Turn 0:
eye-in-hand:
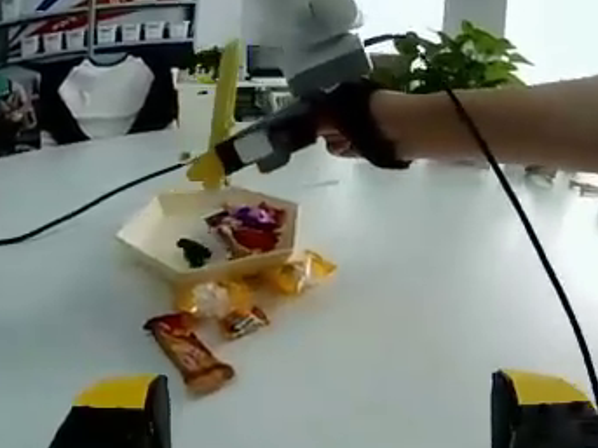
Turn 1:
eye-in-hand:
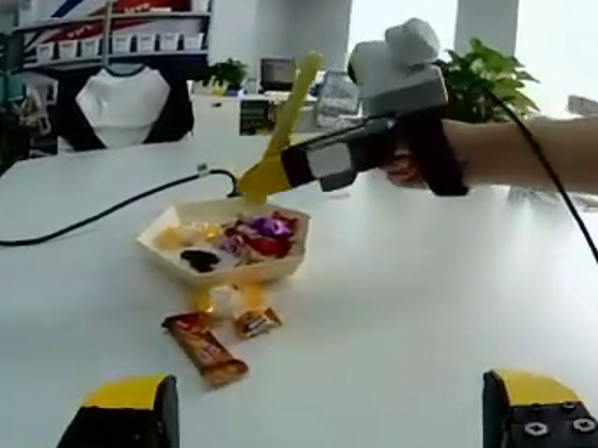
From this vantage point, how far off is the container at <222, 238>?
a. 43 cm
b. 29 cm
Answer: a. 43 cm
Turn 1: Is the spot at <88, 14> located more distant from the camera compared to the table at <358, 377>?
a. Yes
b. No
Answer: a. Yes
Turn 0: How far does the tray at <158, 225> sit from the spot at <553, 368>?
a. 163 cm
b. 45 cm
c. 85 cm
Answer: b. 45 cm
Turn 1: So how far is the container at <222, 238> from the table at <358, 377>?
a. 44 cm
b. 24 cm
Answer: b. 24 cm
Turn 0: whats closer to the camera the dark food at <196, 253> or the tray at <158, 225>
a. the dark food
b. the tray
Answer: a. the dark food
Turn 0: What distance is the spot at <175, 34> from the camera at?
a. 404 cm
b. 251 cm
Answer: a. 404 cm
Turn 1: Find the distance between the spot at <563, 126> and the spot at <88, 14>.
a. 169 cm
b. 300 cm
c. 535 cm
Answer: c. 535 cm
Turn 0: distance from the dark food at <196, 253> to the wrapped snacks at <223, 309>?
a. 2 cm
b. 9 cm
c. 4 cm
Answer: b. 9 cm
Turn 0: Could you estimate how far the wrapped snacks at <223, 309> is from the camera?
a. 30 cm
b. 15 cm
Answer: a. 30 cm
